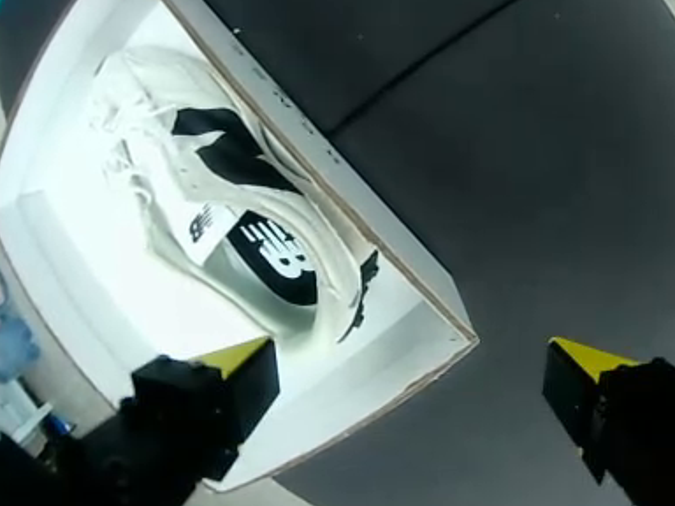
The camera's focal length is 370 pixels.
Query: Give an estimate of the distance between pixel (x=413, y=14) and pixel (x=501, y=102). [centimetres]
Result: My estimate is 10.0 cm.
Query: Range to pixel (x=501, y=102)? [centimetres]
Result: Maybe 25.2 cm.
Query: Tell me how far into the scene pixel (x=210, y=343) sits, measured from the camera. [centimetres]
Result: 35.2 cm from the camera.
